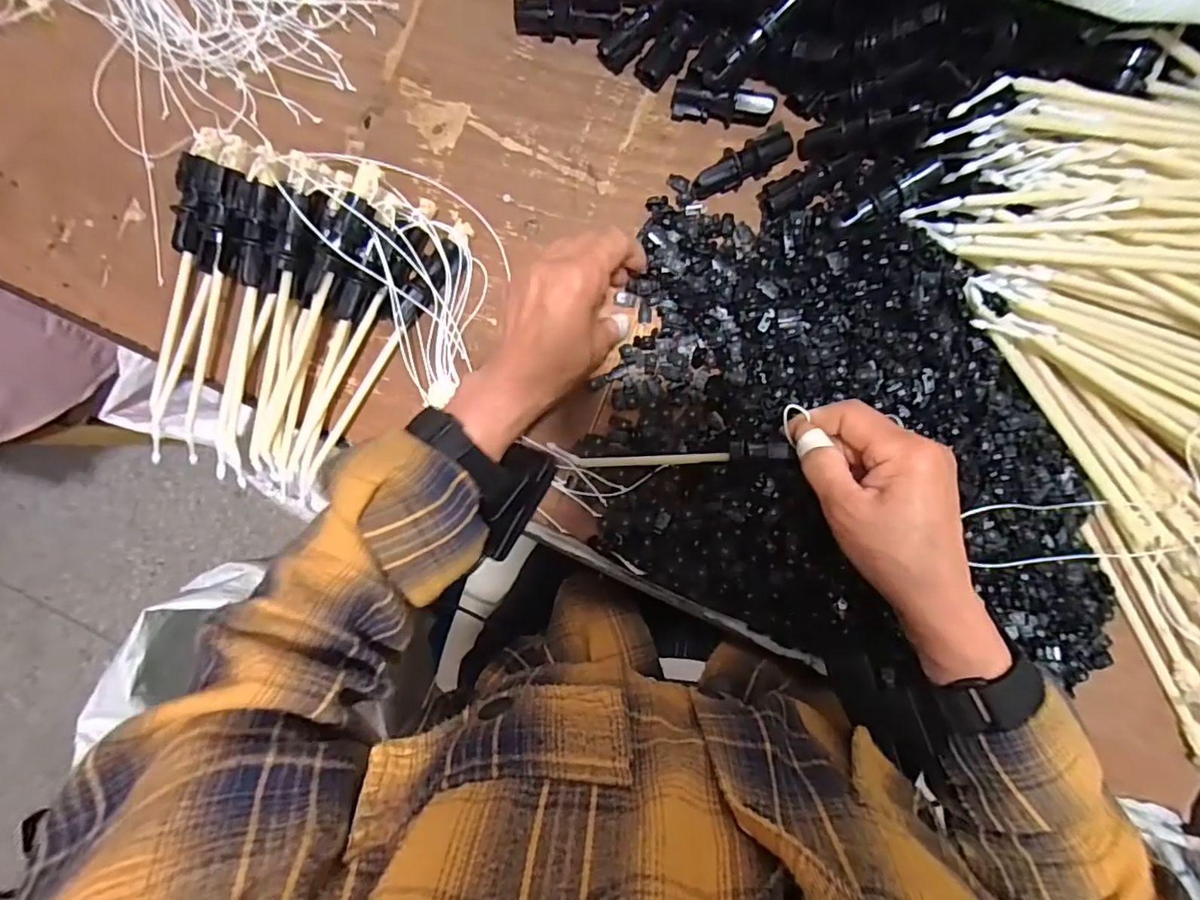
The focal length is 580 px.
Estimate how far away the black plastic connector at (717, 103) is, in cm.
38.6
